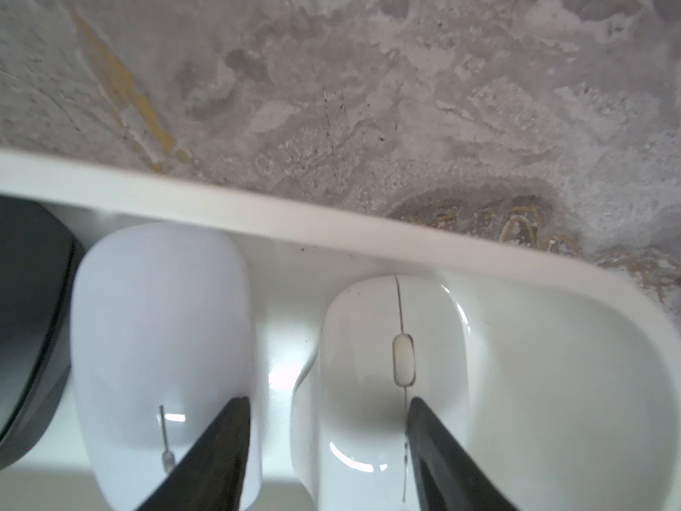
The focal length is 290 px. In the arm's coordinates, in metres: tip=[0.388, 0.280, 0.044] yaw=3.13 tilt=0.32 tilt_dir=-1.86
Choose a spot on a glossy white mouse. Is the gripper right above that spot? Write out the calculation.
Glossy white mouse: at (357, 342)
Going straight down, the gripper lands at: (331, 413)
Offset right in the image ≈ 0.009 m
Offset up in the image ≈ 0.022 m
Image right, in the arm's axes = (cos(yaw), sin(yaw)) = (cos(3.13), sin(3.13)) = (-1.000, 0.012)
Image up, in the arm's axes = (-sin(yaw), cos(yaw)) = (-0.012, -1.000)
Move = offset right · image right + offset up · image up = 0.009 · (-1.000, 0.012) + 0.022 · (-0.012, -1.000) = (-0.009, -0.022) m
New position = tip + move = (0.388, 0.280) + (-0.009, -0.022) = (0.379, 0.258) m
Distance to move = √((-0.009)² + (-0.022)²) = 0.024 m
Lined up (within 0.02 m)? 0.024 ≥ 0.02, so no
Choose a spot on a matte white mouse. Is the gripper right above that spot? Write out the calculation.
Matte white mouse: at (162, 314)
Going straight down, the gripper lands at: (331, 413)
Offset right in the image ≈ -0.051 m
Offset up in the image ≈ 0.032 m
Image right, in the arm's axes = (cos(yaw), sin(yaw)) = (cos(3.13), sin(3.13)) = (-1.000, 0.012)
Image up, in the arm's axes = (-sin(yaw), cos(yaw)) = (-0.012, -1.000)
Move = offset right · image right + offset up · image up = -0.051 · (-1.000, 0.012) + 0.032 · (-0.012, -1.000) = (0.051, -0.033) m
New position = tip + move = (0.388, 0.280) + (0.051, -0.033) = (0.439, 0.247) m
Distance to move = √(0.051² + (-0.033)²) = 0.061 m
Lined up (within 0.02 m)? 0.061 ≥ 0.02, so no
